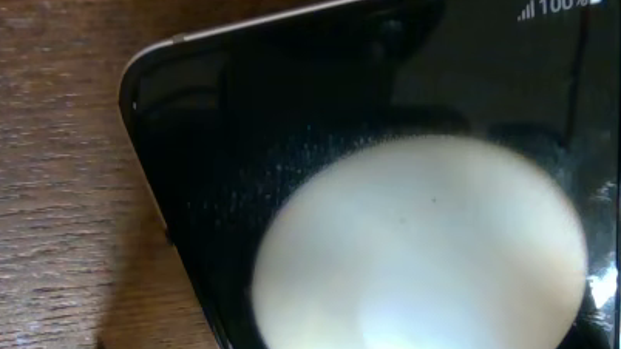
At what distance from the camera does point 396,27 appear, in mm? Roughly 69 millimeters.
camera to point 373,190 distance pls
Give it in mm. Roughly 78 millimeters.
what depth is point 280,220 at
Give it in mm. Roughly 80 millimeters.
